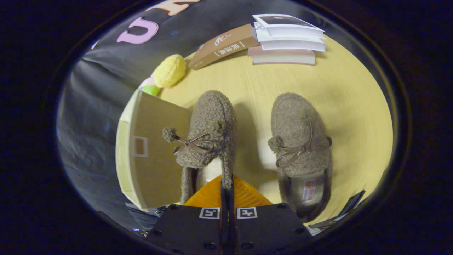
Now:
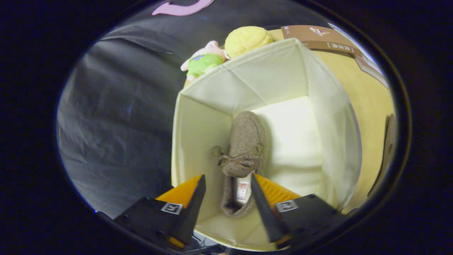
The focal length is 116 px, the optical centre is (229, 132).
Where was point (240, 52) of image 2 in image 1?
[158, 83]
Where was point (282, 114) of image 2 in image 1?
hidden
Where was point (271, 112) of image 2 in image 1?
hidden
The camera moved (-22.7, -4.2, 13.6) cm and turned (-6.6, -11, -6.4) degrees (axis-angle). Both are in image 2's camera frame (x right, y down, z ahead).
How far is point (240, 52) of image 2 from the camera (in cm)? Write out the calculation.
In image 1: (158, 83)
Lens distortion: too large to triangulate
Depth by eye ≈ 26.8 cm
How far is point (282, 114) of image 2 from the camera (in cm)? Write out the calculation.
In image 1: hidden, so can't triangulate
Depth by eye ≈ 22.0 cm
